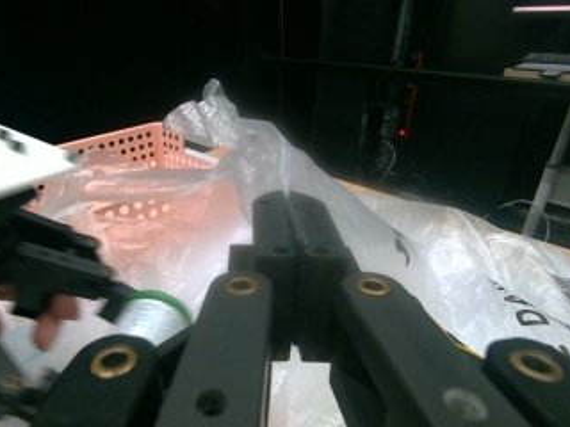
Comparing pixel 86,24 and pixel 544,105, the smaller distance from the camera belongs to pixel 86,24.
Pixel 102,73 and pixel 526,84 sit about one hundred fourteen centimetres from each other.
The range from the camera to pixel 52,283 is nineteen centimetres.
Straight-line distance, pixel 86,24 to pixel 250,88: sixty-three centimetres.
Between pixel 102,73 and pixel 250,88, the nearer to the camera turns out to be pixel 102,73.
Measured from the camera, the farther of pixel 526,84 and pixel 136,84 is pixel 136,84.
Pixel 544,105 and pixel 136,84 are one hundred forty-three centimetres apart.
